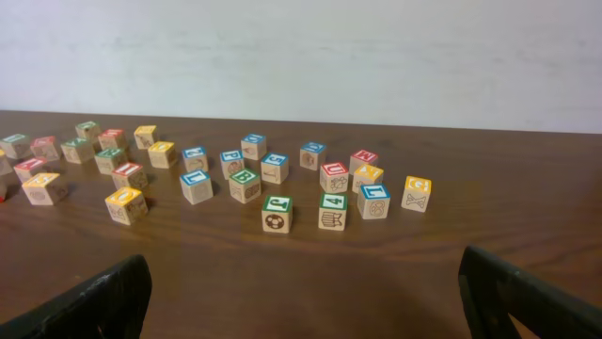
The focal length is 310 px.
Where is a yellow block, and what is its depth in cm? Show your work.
Pixel: (417, 184)
Opposite edges: (405, 182), (431, 187)
Size in the image = √((431 − 405)² + (187 − 182)²) = 26 px
True size ≈ 3.1 cm
Distance = focal length × true size ÷ size in the image = 310 × 3.1 ÷ 26 = 37.0 cm
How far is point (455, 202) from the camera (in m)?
0.396
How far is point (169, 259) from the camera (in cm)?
31.4
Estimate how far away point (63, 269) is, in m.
0.302
